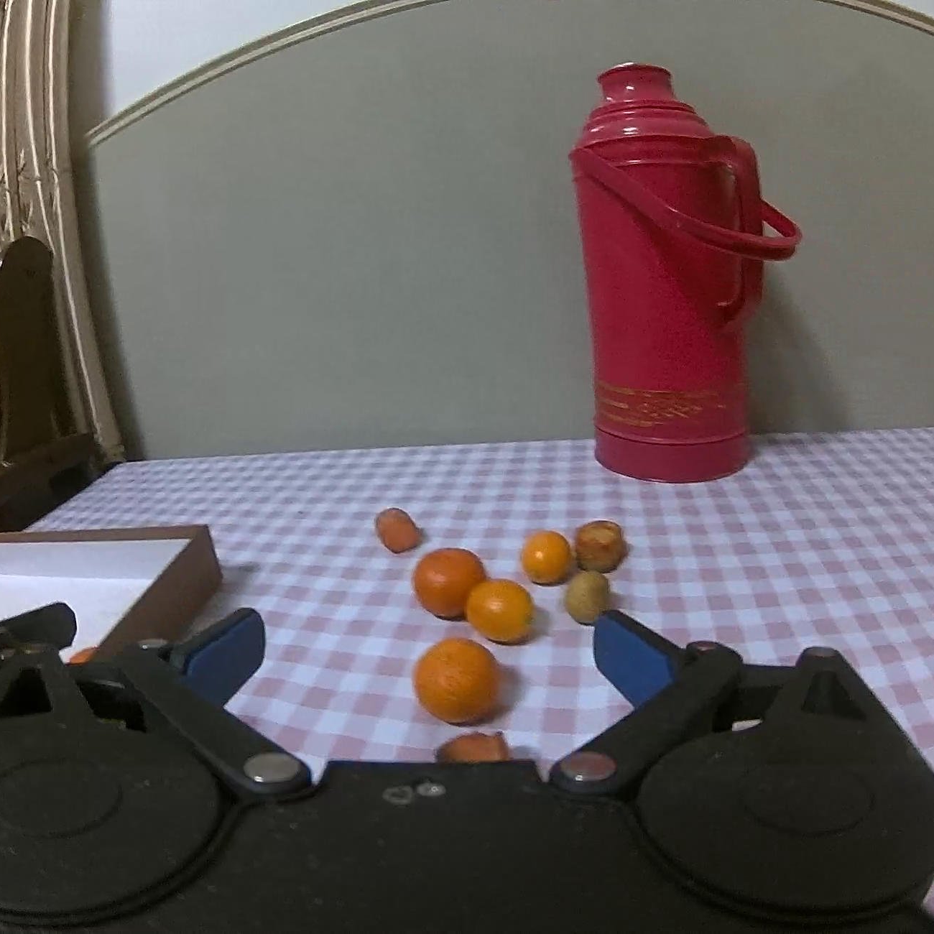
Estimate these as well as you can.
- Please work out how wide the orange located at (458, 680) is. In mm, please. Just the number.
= 41
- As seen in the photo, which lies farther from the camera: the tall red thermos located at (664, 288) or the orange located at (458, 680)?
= tall red thermos
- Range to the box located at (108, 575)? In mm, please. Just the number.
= 380
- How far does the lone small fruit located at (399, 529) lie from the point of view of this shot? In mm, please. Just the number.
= 378
